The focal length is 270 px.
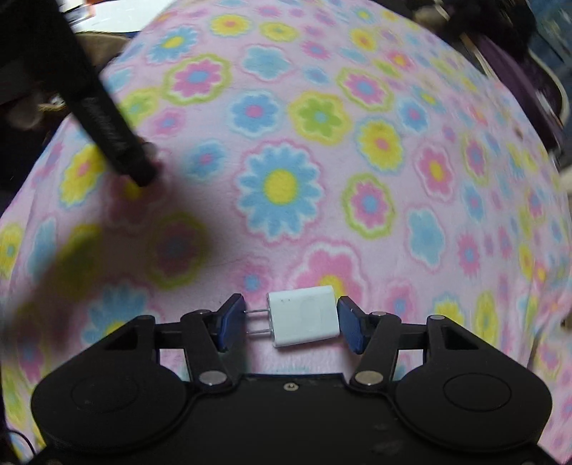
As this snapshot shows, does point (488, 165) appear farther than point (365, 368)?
Yes

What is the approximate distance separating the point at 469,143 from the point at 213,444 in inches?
14.95

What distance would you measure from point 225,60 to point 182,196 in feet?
0.535

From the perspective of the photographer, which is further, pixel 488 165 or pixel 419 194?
pixel 488 165

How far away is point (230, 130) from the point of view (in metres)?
0.203

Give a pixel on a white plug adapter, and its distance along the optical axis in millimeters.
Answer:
(304, 320), 136 millimeters

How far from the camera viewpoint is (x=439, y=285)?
200mm

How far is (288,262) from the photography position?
179 mm

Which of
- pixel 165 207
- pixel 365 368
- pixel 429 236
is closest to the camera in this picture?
pixel 365 368

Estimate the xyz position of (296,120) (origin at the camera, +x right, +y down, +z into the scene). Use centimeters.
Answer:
(0.3, -10.4, 22.3)

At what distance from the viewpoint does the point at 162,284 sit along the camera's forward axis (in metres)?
0.154

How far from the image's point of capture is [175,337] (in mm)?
87

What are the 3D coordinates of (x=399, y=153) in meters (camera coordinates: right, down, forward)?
(0.106, -0.084, 0.242)

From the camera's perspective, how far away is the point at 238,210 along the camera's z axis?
7.17 inches

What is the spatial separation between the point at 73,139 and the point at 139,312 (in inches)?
7.22

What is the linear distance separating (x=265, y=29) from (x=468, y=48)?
171.9 cm

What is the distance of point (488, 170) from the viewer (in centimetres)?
28.3

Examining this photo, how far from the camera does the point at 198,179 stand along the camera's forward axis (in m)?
0.183
